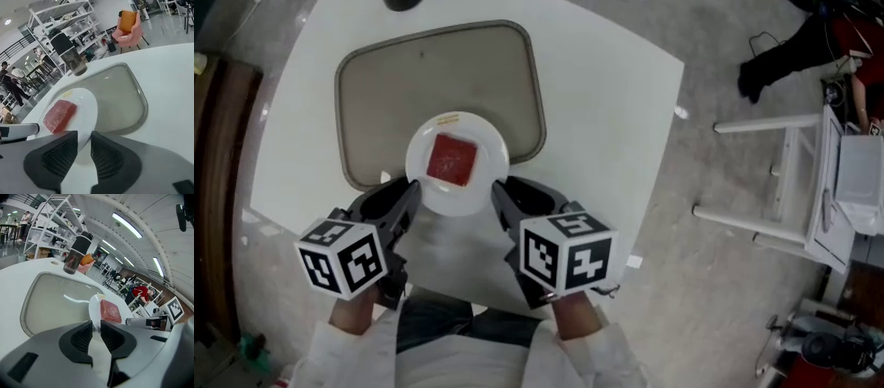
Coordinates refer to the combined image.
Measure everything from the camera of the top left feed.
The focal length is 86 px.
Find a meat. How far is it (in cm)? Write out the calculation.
Pixel: (59, 115)
Endpoints: (49, 130), (68, 101)
Span in the image = sqrt((68 - 49)^2 + (130 - 101)^2) = 35 px
Real span ≈ 5.9 cm
Depth = focal length * real span / span in the image = 86 * 5.9 / 35 = 14.5 cm
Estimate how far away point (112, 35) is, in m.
1.875
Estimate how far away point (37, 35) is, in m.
1.887
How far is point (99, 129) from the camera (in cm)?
16.6
